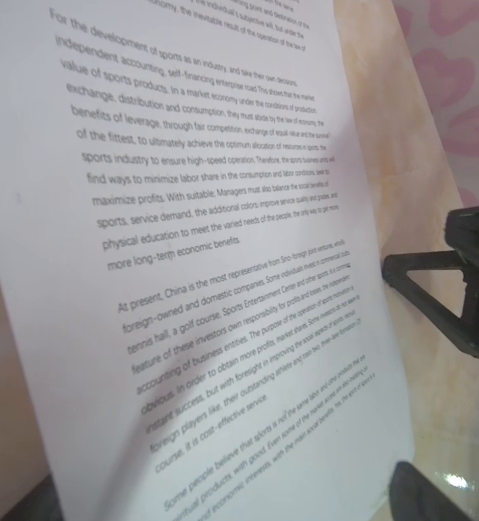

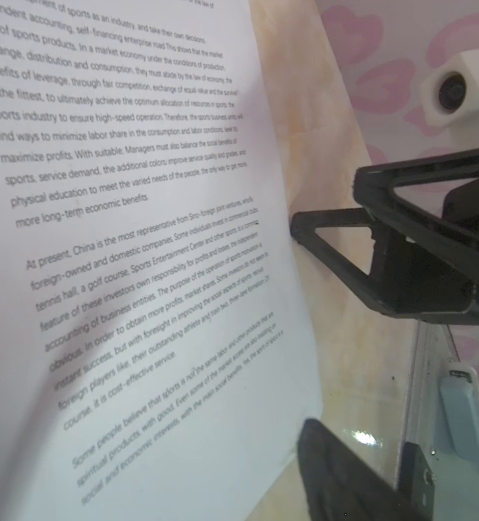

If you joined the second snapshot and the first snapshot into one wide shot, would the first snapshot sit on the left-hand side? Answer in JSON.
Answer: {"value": "yes"}
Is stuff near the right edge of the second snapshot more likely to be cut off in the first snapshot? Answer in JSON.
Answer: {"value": "yes"}
